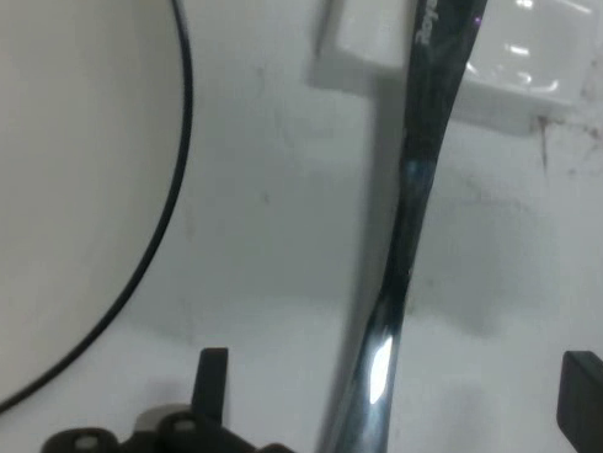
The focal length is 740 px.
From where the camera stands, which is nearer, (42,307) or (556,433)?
(42,307)

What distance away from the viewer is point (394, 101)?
0.745 feet

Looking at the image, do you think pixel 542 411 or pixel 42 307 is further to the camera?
pixel 542 411

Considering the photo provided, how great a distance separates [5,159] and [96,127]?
0.03 meters

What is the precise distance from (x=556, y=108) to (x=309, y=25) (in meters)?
0.08

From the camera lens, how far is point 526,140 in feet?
0.76

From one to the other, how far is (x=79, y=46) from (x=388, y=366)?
13.0 cm

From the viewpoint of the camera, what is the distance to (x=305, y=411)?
226mm

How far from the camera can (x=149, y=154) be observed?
0.699ft

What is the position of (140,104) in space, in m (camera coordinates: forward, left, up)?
(0.212, 0.046, 0.035)

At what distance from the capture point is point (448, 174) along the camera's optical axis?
9.05 inches

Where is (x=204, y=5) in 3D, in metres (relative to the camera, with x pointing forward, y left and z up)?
(0.218, 0.028, 0.065)

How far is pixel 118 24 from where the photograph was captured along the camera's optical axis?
0.21 meters

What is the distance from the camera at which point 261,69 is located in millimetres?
221

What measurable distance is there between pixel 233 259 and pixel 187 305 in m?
0.02

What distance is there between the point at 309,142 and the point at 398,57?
0.04 metres

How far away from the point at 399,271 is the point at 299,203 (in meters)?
0.04

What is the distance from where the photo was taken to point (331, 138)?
22.5 centimetres

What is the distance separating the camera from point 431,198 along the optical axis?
22.9cm

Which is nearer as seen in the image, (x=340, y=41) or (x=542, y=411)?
(x=340, y=41)

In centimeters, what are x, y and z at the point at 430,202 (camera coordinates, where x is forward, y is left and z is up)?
(22.9, -3.9, 0.7)
